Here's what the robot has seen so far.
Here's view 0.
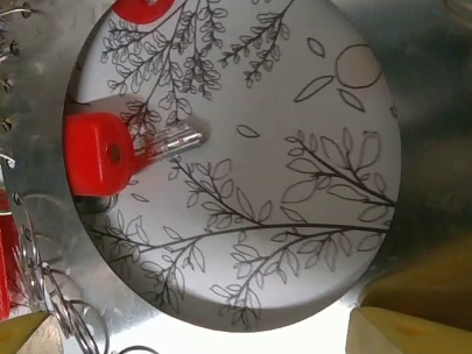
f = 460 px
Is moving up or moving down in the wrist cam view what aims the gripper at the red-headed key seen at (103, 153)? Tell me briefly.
Looks like up.
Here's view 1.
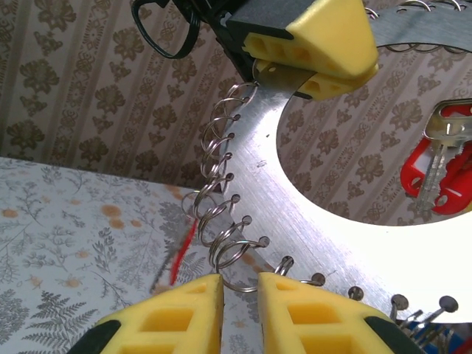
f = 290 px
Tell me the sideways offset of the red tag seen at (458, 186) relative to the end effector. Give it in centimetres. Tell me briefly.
Close to 9.5 cm to the right.
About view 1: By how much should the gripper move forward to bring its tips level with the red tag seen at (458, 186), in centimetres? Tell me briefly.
Looks like 4.0 cm.
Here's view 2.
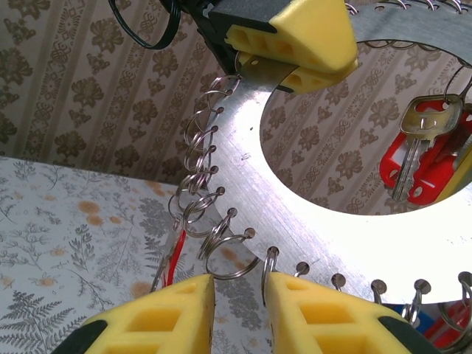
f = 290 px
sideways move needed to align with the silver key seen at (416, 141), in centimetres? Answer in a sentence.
My estimate is 8.3 cm to the right.
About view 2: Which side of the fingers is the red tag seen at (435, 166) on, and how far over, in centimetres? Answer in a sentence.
It's 8.9 cm to the right.
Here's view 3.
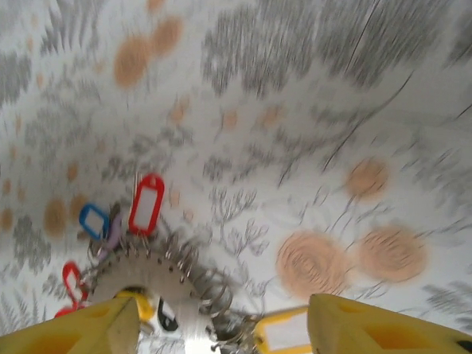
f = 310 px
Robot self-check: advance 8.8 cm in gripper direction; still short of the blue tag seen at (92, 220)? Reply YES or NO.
YES.
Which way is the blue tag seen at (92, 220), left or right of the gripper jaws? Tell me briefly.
My answer: left.
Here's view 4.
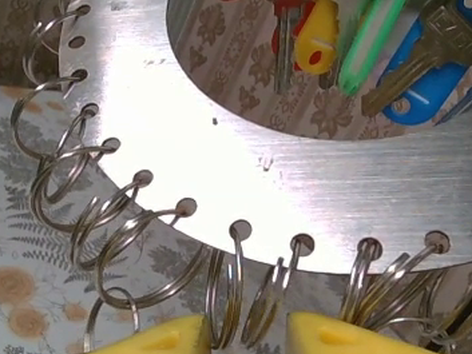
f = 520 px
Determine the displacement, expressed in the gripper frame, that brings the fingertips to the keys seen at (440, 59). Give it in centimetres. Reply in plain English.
Estimate: 5.9 cm to the right, 2.7 cm up and 8.4 cm forward.
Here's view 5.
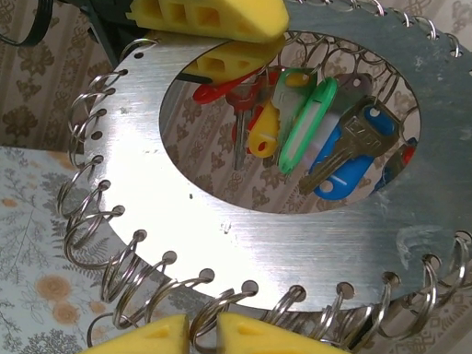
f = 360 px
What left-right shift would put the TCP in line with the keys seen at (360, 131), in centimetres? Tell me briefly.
Just about 6.8 cm to the right.
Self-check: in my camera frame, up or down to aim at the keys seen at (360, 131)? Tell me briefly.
Up, toward the keys seen at (360, 131).
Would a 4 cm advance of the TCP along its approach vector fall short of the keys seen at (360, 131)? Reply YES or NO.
YES.
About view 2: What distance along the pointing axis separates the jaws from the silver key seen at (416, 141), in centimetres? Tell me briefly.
5.8 cm or so.
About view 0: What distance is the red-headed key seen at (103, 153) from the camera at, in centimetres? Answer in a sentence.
It's about 11.6 cm away.
